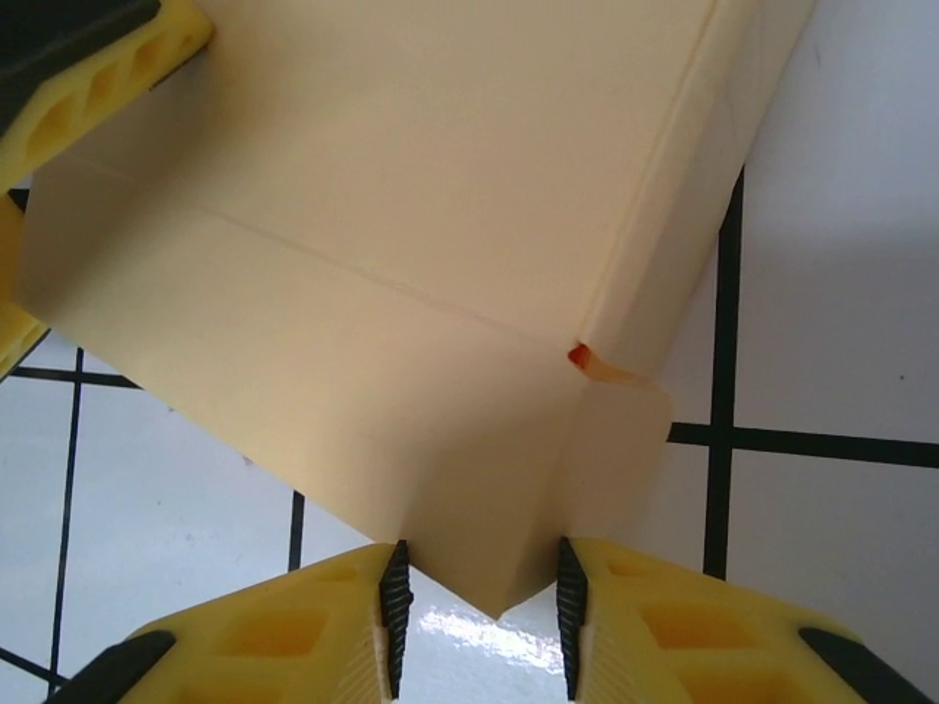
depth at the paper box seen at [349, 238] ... 0.095 m
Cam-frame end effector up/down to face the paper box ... up
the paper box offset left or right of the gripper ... 0.022 m left
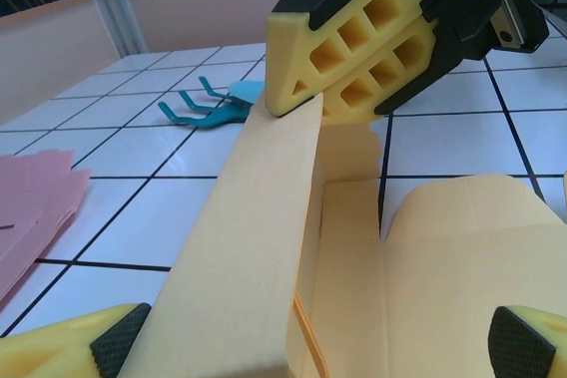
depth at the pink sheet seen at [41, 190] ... 0.338 m
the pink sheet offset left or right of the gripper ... 0.241 m left
